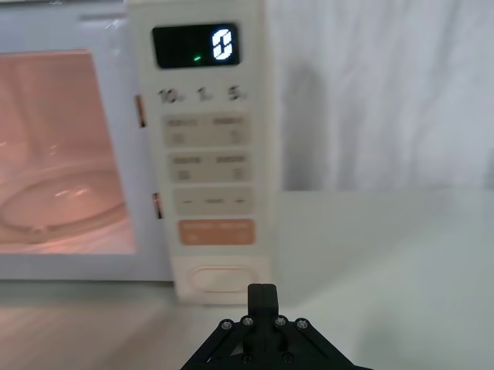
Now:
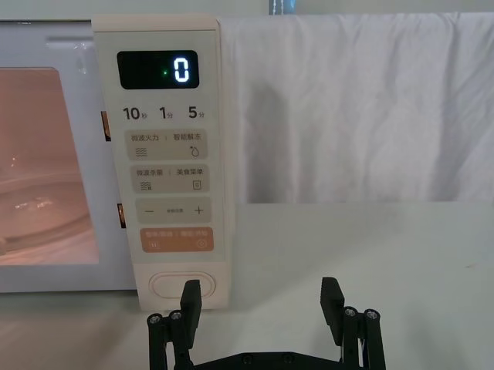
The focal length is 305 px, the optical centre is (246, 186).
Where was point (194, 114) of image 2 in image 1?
[234, 96]
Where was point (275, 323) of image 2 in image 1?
[319, 321]
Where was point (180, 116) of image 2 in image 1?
[219, 98]
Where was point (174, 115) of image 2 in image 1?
[212, 97]
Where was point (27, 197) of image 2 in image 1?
[66, 185]
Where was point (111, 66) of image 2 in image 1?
[146, 44]
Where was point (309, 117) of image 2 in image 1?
[350, 98]
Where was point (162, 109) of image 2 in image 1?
[200, 90]
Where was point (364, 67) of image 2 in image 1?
[414, 40]
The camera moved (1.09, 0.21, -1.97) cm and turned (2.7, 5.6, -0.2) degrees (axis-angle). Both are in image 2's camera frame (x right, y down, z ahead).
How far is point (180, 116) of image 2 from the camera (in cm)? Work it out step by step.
Match in image 1: (219, 98)
Lens distortion: small
Corrected for the turn = (219, 98) rotated by (-2.7, -5.6, 0.2) degrees = (189, 112)
Disparity in x = 189 - 180 = 9 px, too small to triangulate
Estimated depth ≈ 21.2 cm
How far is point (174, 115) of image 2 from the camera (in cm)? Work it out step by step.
Match in image 1: (212, 97)
Lens distortion: small
Corrected for the turn = (212, 97) rotated by (-2.7, -5.6, 0.2) degrees = (182, 111)
Disparity in x = 182 - 174 = 8 px, too small to triangulate
Estimated depth ≈ 21.2 cm
